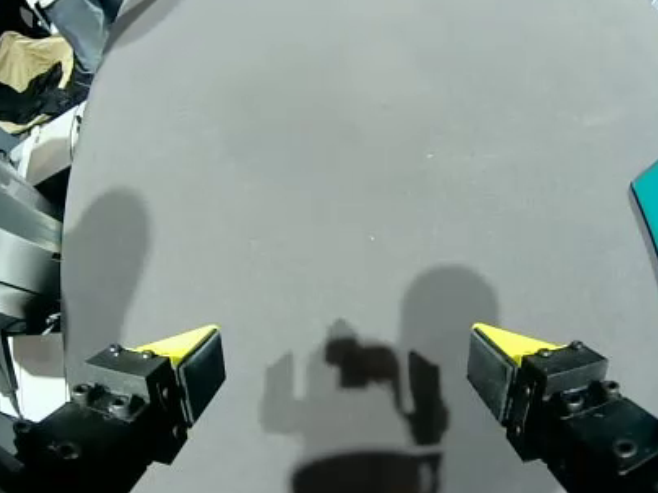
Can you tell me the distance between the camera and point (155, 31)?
407 millimetres

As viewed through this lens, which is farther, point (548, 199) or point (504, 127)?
point (504, 127)

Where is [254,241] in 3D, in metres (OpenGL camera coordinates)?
(-0.062, 0.004, -0.286)

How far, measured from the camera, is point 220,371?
0.112 metres

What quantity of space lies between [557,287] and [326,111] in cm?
25.9

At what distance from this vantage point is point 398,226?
0.269 m

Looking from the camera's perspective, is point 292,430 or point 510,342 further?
point 292,430

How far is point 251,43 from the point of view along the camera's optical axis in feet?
1.168

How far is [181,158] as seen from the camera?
1.062 feet

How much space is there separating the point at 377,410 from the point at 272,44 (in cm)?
38.7

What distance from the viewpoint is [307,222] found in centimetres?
28.2

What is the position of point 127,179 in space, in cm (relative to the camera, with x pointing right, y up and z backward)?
(-22.3, 6.8, -33.1)

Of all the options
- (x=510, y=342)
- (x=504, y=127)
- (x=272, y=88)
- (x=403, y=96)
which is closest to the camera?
(x=510, y=342)

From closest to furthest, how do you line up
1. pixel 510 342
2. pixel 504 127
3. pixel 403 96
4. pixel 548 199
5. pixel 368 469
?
1. pixel 510 342
2. pixel 368 469
3. pixel 548 199
4. pixel 504 127
5. pixel 403 96

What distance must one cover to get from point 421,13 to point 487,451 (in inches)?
17.68

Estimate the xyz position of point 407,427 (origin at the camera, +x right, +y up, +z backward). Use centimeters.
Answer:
(5.6, -13.6, -22.7)

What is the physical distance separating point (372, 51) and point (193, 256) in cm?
27.4

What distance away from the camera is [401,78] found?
1.005 ft

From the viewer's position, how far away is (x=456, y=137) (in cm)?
28.0

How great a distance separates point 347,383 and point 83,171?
39.0 centimetres

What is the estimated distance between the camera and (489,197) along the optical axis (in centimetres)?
26.1

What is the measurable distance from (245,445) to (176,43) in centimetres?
48.4

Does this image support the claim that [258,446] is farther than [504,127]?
No
